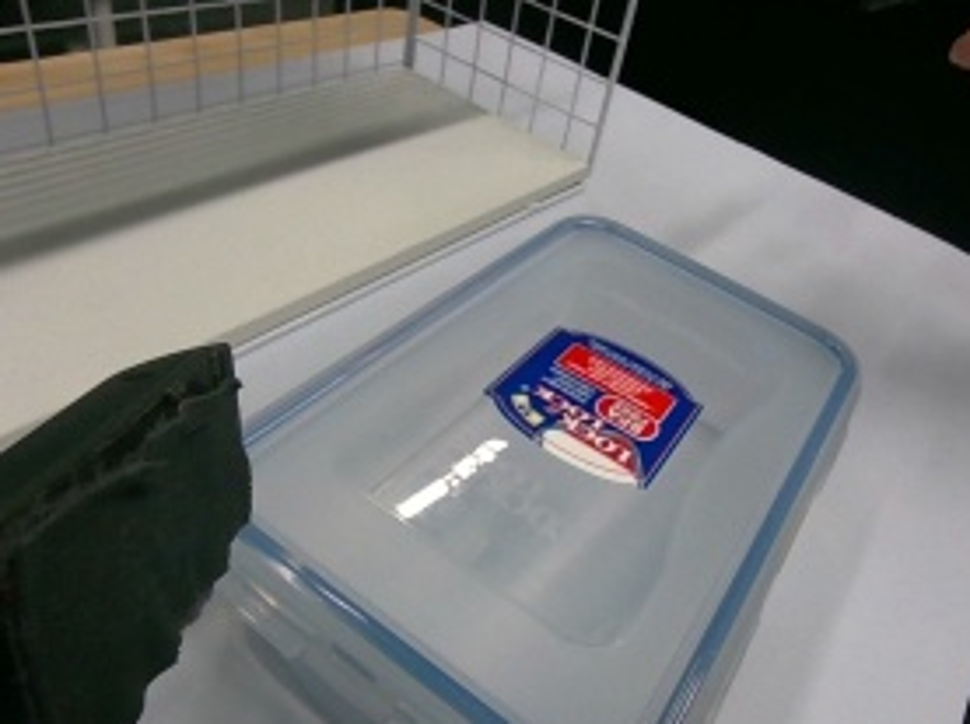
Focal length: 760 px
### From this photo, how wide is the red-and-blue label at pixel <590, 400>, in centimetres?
5.0 cm

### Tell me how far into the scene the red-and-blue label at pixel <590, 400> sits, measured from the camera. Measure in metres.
0.219 m

